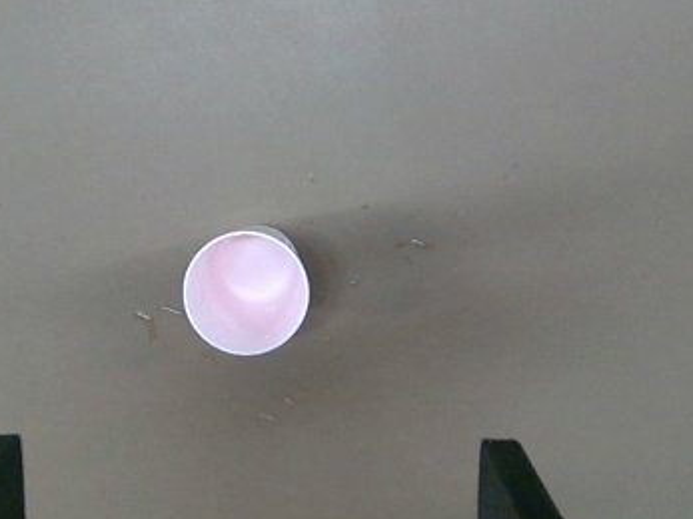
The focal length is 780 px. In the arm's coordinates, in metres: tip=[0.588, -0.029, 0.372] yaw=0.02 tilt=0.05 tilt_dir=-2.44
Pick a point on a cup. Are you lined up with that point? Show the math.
Cup: at (246, 294)
Going straight down, the gripper lands at: (309, 189)
Gap right in the picture ≈ -0.044 m
Gap up in the picture ≈ -0.070 m
Picture right, in the arm's axes = (cos(yaw), sin(yaw)) = (cos(0.02), sin(0.02)) = (1.000, 0.020)
Picture up, in the arm's axes = (-sin(yaw), cos(yaw)) = (-0.020, 1.000)
Move = gap right × picture right + gap up × picture up = -0.044 × (1.000, 0.020) + (-0.070) × (-0.020, 1.000) = (-0.043, -0.071) m
Target = tip + move = (0.588, -0.029) + (-0.043, -0.071) = (0.545, -0.100) m
Length of the move = √((-0.043)² + (-0.071)²) = 0.083 m
Lined up (within 0.02 m)? 0.083 ≥ 0.02, so no
